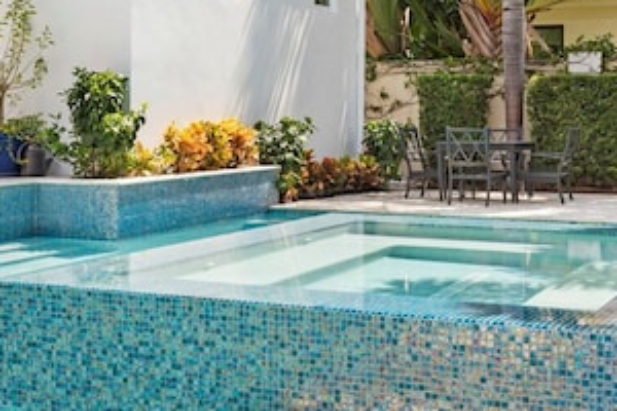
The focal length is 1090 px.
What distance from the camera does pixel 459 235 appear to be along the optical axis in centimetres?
896

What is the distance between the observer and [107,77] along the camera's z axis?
12.8 metres

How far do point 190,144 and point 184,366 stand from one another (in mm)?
8900

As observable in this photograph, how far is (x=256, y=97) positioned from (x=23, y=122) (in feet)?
12.7

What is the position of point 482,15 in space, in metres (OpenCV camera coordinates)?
(3.37, -3.69, 20.73)

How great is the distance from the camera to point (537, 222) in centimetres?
978

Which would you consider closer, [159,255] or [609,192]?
[159,255]

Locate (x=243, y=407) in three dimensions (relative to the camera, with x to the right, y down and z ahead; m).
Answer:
(-0.28, 0.91, 5.05)

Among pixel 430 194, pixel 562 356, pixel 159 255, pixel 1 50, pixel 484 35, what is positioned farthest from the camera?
pixel 484 35

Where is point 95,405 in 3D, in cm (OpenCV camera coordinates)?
(-100, 95, 542)

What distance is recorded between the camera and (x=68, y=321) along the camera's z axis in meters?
5.49

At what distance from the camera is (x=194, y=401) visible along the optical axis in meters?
5.18

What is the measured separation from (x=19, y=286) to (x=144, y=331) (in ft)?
2.48

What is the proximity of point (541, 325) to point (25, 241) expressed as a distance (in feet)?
28.8

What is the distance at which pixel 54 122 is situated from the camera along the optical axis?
13.7 metres

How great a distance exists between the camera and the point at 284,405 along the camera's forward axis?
4.94 m

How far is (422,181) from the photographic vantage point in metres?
16.2

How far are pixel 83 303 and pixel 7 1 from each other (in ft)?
30.9

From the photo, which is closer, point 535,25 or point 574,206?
point 574,206

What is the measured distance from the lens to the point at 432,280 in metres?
6.29

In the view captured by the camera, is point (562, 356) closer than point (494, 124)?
Yes

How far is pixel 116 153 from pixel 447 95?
25.7 feet

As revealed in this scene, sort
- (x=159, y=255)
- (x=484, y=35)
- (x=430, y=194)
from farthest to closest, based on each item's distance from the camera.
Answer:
(x=484, y=35) > (x=430, y=194) > (x=159, y=255)
